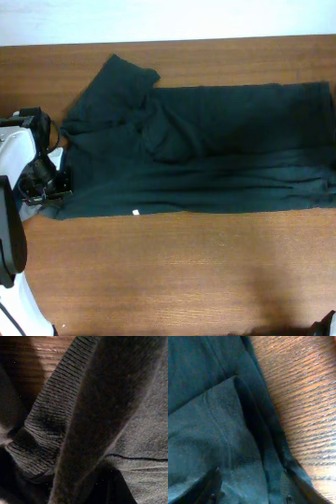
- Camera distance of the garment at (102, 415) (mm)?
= 70
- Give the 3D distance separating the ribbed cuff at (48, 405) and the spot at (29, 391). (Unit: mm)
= 10
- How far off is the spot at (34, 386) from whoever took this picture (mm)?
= 71
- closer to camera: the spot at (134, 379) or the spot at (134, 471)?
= spot at (134, 379)
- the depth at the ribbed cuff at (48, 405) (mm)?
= 71
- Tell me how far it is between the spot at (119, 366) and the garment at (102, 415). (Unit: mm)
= 22
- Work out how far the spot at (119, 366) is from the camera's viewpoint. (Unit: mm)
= 59
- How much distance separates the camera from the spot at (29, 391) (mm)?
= 72
